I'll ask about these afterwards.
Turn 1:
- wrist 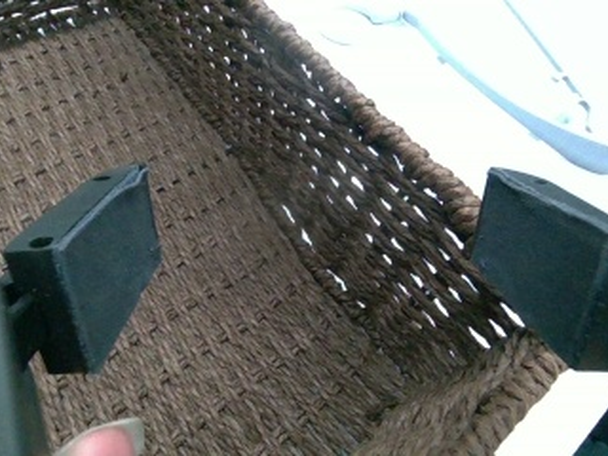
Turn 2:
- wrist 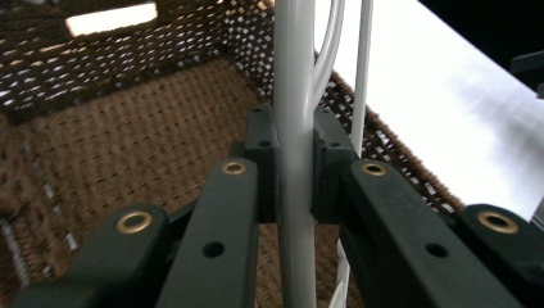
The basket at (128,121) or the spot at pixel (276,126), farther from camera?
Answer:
The basket at (128,121).
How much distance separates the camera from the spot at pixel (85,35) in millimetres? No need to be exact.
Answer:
262 mm.
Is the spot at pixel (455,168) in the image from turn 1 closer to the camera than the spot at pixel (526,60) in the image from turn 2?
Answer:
Yes.
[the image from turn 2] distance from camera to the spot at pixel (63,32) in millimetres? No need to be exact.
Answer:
249 mm.
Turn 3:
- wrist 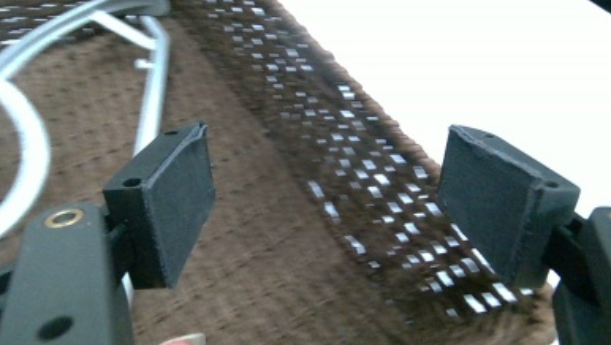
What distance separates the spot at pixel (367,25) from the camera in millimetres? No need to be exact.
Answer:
389 mm.
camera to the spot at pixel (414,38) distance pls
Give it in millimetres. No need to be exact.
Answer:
392 mm.
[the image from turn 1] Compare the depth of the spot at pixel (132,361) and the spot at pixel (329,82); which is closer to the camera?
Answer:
The spot at pixel (329,82).
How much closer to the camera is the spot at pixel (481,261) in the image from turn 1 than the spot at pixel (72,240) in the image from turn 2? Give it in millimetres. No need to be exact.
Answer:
130 mm.
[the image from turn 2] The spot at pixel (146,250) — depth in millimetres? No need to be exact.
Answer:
55 mm.
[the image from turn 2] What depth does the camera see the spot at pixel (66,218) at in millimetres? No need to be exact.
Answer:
238 mm.
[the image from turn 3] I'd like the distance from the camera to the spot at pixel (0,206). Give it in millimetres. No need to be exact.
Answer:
223 mm.
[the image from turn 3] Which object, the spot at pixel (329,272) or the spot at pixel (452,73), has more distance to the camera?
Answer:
The spot at pixel (452,73).
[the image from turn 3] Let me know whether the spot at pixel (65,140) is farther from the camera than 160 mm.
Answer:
Yes.
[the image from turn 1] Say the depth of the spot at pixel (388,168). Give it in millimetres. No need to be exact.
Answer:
152 mm.
